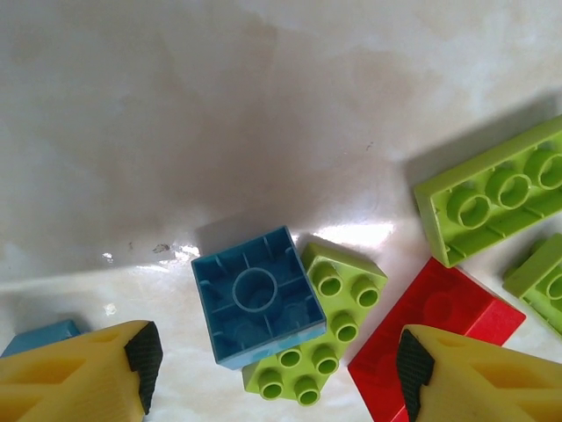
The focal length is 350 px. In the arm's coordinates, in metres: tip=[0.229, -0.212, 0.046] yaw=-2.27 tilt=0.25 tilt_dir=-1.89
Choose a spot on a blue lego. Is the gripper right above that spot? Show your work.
Blue lego: pixel (262, 309)
Going straight down, the gripper lands at: (270, 317)
Offset right in the picture ≈ -0.003 m
Offset up in the picture ≈ 0.003 m
Picture right, in the arm's axes = (cos(yaw), sin(yaw)) = (cos(-2.27), sin(-2.27)) = (-0.644, -0.765)
Picture up, in the arm's axes = (-sin(yaw), cos(yaw)) = (0.765, -0.644)
Move = offset right × picture right + offset up × picture up = -0.003 × (-0.644, -0.765) + 0.003 × (0.765, -0.644) = (0.004, 0.000) m
Target = tip + move = (0.229, -0.212) + (0.004, 0.000) = (0.233, -0.212) m
Distance to move = √(0.004² + 0.000²) = 0.004 m
Lined up (within 0.02 m)? 0.004 < 0.02, so yes
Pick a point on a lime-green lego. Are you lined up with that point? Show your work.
Lime-green lego: pixel (504, 191)
Going straight down, the gripper lands at: (270, 317)
Offset right in the picture ≈ 0.091 m
Offset up in the picture ≈ 0.028 m
Picture right, in the arm's axes = (cos(yaw), sin(yaw)) = (cos(-2.27), sin(-2.27)) = (-0.644, -0.765)
Picture up, in the arm's axes = (-sin(yaw), cos(yaw)) = (0.765, -0.644)
Move = offset right × picture right + offset up × picture up = 0.091 × (-0.644, -0.765) + 0.028 × (0.765, -0.644) = (-0.037, -0.088) m
Target = tip + move = (0.229, -0.212) + (-0.037, -0.088) = (0.192, -0.300) m
Distance to move = √((-0.037)² + (-0.088)²) = 0.095 m
Lined up (within 0.02 m)? 0.095 ≥ 0.02, so no
